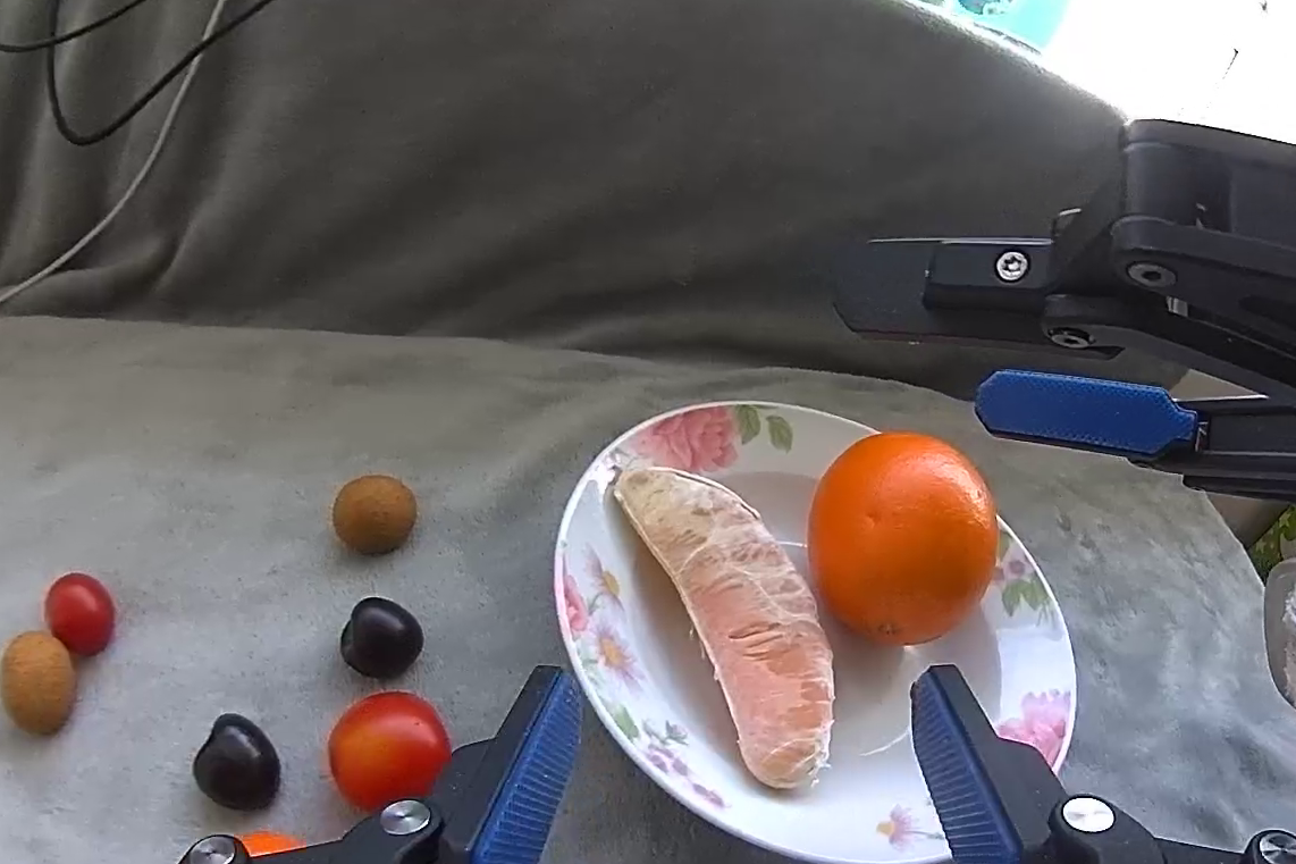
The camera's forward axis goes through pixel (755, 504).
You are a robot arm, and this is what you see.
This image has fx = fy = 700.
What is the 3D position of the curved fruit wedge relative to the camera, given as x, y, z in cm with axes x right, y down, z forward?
(0.1, 3.2, 20.6)
